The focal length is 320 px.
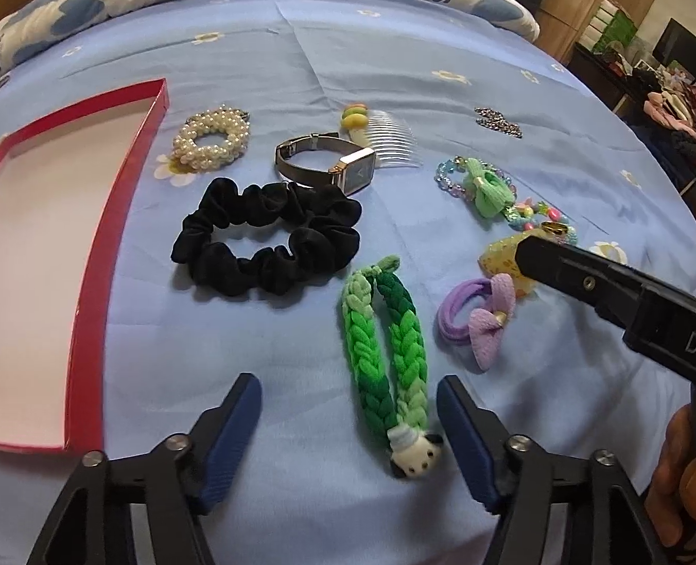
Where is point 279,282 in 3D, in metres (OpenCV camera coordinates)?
(-0.030, 0.000, 0.138)

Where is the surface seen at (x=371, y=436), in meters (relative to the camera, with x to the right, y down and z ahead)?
(0.009, 0.060, 0.114)

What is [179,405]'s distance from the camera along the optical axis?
0.357ft

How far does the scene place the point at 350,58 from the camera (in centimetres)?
30.7

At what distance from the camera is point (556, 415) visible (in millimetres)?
126

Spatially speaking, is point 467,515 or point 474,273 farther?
point 474,273

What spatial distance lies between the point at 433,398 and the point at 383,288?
0.053m

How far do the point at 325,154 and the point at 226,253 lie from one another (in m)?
0.111

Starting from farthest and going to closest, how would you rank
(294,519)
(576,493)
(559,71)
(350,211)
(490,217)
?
(559,71) → (490,217) → (350,211) → (294,519) → (576,493)

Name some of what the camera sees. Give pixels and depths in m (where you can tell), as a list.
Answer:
- bow tie (481, 319)
- bedsheet (415, 52): 0.367 m
- scrunchie (265, 236): 0.161 m
- braided band (389, 339)
- box (90, 267): 0.105 m

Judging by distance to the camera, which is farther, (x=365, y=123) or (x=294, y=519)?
(x=365, y=123)

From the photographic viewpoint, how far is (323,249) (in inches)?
5.63

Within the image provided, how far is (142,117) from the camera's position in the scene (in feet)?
0.684

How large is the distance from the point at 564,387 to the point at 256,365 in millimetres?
156

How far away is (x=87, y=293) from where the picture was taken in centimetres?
10.0

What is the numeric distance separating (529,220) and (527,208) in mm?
13

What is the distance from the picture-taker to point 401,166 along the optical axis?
21.4cm

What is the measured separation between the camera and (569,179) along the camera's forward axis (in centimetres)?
26.6
